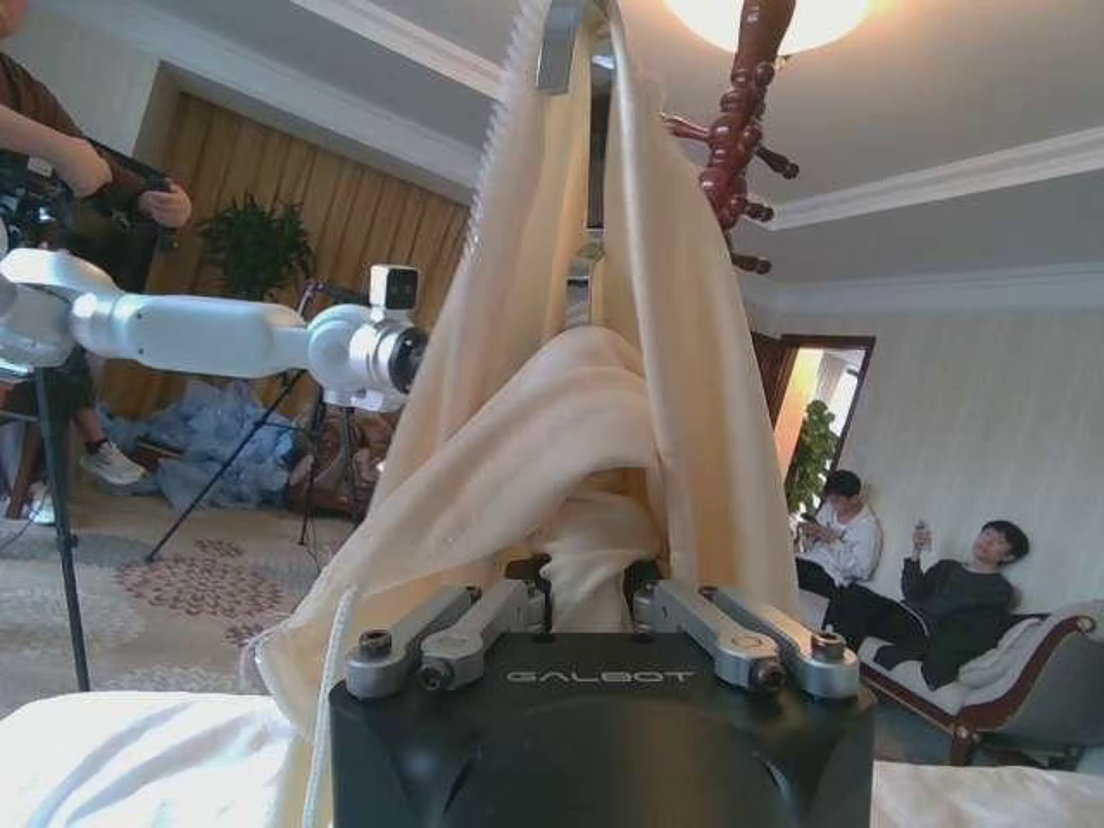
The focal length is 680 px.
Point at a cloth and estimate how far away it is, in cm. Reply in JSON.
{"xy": [849, 559], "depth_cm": 405.1}
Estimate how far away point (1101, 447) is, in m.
3.170
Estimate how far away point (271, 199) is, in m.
4.424
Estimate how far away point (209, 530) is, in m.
3.049
